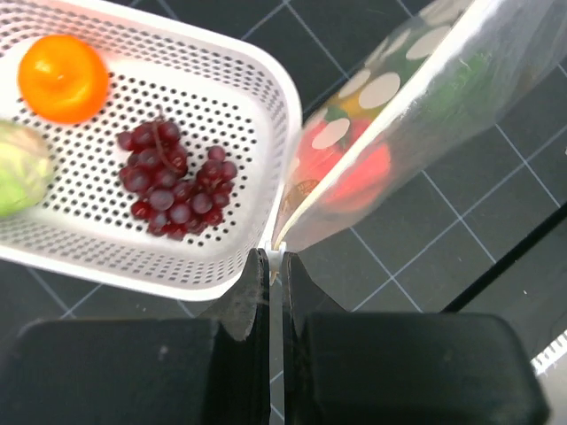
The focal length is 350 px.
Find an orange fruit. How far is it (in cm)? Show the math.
Location: (62, 79)
Edge pixels: (39, 115), (87, 44)
Span in pixels = √((87 - 39)² + (115 - 44)²) = 86 px
Real span ≈ 8.4 cm
Distance = focal length × real span / span in pixels = 350 × 8.4 / 86 = 34.2 cm
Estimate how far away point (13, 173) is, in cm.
31.6
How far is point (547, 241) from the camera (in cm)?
41.6
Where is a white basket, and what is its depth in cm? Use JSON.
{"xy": [267, 106], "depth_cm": 37.6}
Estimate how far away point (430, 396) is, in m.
0.03
